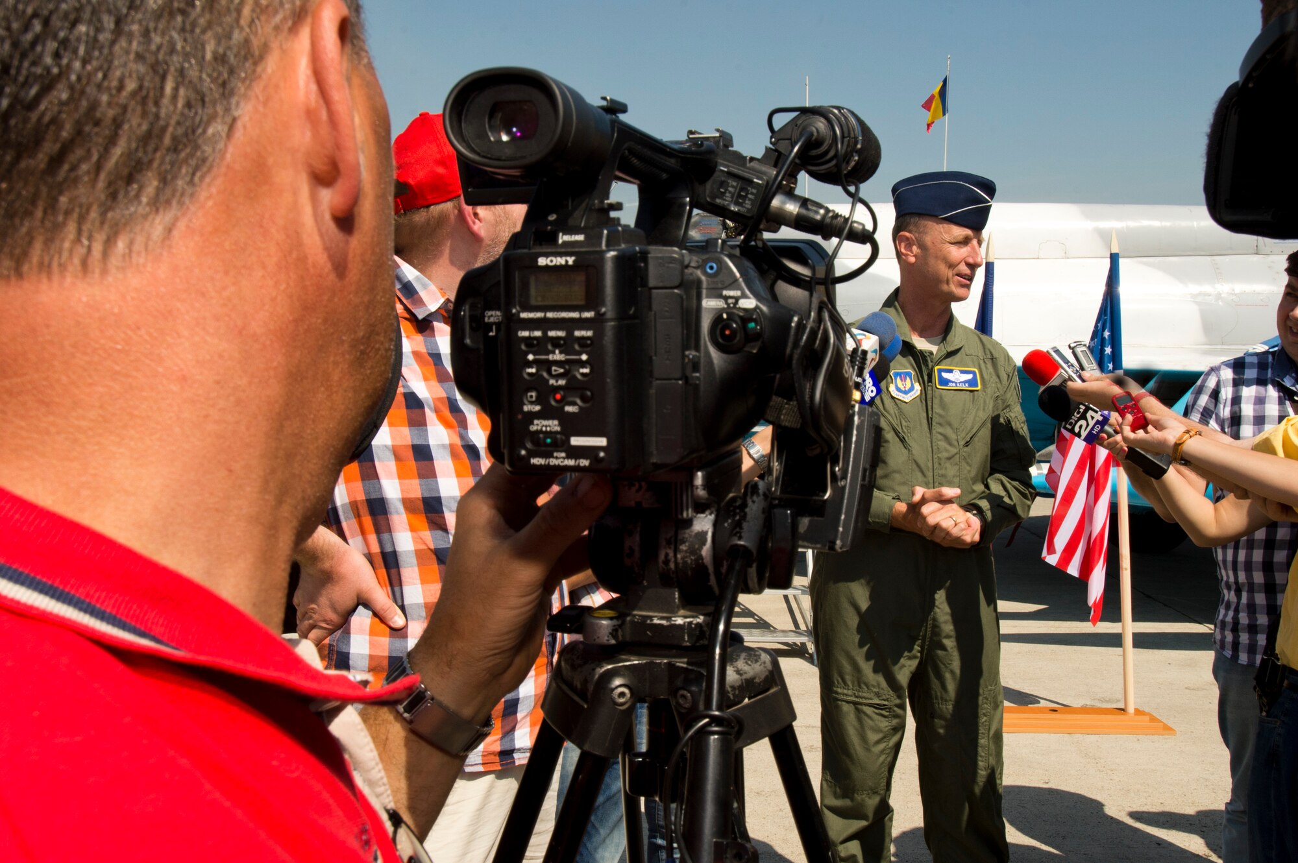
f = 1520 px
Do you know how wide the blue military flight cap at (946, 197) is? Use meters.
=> About 0.104 m
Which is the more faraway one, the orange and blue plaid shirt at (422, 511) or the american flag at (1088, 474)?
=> The american flag
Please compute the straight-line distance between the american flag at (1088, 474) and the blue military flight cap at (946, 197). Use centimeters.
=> About 98.4 cm
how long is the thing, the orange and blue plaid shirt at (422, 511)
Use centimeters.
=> About 75.1 cm
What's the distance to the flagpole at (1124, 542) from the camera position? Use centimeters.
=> About 404.2 cm
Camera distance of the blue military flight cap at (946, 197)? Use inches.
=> About 132.0 in
